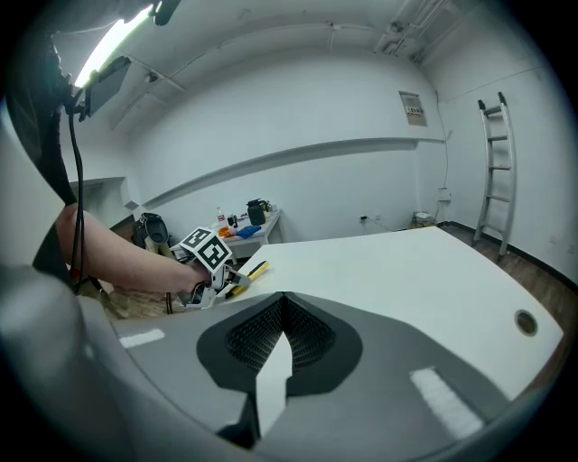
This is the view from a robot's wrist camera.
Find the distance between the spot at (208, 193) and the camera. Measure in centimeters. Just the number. 186.2
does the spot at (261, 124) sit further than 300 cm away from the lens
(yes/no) No
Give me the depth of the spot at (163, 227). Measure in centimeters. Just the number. 125.7
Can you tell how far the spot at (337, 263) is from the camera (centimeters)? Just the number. 38.3
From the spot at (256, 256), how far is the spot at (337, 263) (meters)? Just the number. 0.332
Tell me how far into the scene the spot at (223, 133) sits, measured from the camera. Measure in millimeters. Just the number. 1480
